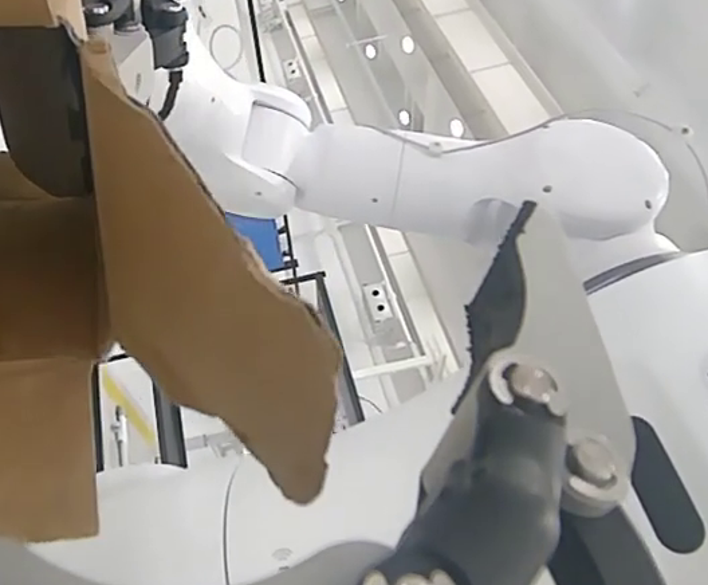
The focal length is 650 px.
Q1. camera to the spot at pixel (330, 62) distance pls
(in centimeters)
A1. 560.7 cm, roughly.

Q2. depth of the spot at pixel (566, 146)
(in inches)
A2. Approximately 22.0 in.

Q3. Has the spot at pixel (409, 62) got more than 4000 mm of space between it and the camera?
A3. yep

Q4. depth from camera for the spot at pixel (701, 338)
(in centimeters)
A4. Roughly 42.6 cm from the viewpoint.

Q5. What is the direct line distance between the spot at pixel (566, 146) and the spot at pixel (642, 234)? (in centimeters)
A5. It's about 8.5 cm.

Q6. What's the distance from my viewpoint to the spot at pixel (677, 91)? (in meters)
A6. I'd say 4.140 m.

